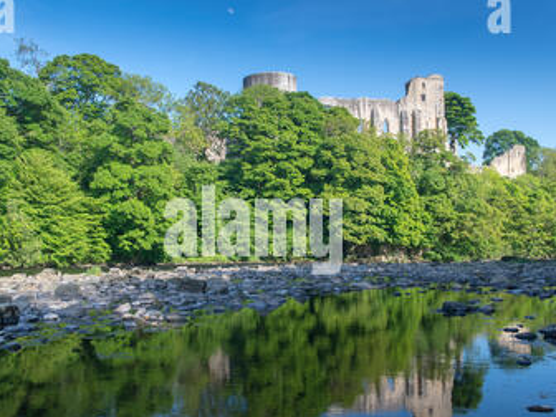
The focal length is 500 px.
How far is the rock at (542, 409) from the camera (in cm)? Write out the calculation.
Opposite edges: (526, 408), (554, 409)
Physical size ~ 30.8 cm
Apparent size = sqrt((554 - 526)**2 + (409 - 408)**2) = 28 px
Depth = focal length * physical size / apparent size = 500 * 30.8 / 28 = 550.0 cm
